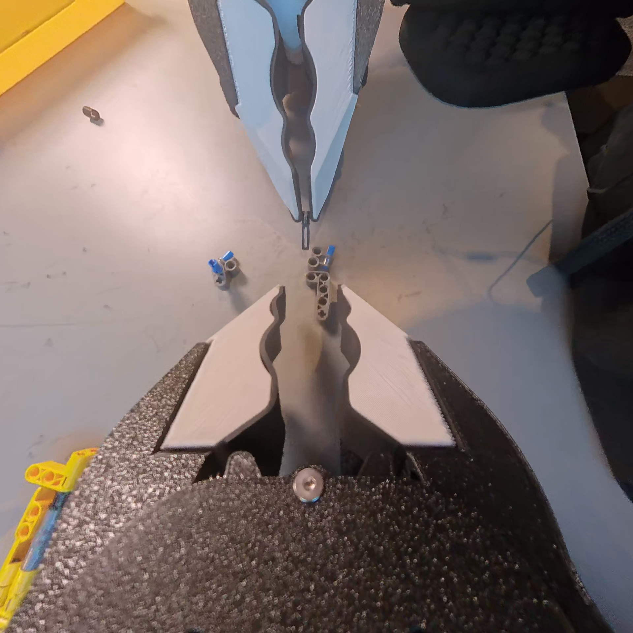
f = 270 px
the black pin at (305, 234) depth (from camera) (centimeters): 17
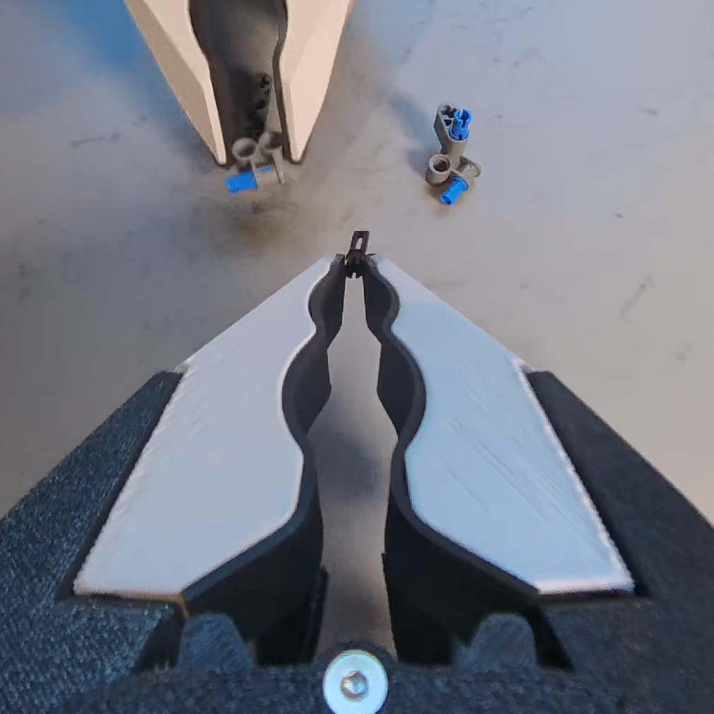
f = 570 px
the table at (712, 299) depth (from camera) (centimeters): 18
